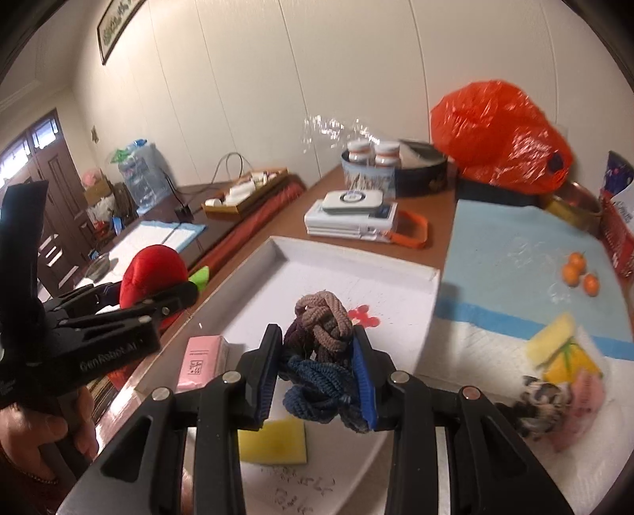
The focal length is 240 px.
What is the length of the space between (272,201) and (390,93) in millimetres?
515

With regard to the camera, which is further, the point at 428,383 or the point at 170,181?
the point at 170,181

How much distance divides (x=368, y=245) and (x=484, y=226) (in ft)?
0.72

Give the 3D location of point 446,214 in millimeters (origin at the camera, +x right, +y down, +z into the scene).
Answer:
(247, -100, 403)

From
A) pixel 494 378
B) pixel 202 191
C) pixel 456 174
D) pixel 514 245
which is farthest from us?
pixel 202 191

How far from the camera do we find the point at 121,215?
195.8 centimetres

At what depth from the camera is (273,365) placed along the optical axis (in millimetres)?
91

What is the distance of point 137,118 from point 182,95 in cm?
64.2

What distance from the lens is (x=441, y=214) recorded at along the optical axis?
40.3cm

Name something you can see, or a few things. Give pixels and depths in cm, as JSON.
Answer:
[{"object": "white tray", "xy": [396, 273], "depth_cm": 29.2}, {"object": "brown table", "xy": [436, 214], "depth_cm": 40.9}]

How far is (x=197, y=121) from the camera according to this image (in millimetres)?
924

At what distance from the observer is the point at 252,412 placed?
0.209 feet

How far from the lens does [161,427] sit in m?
0.05

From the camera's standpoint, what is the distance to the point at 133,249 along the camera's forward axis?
0.76 m

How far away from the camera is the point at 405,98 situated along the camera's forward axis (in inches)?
20.68

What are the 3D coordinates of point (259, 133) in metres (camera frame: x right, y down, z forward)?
(-0.216, -0.525, 0.837)

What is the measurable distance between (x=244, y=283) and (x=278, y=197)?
21.43 inches

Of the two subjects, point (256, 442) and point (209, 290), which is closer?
point (256, 442)
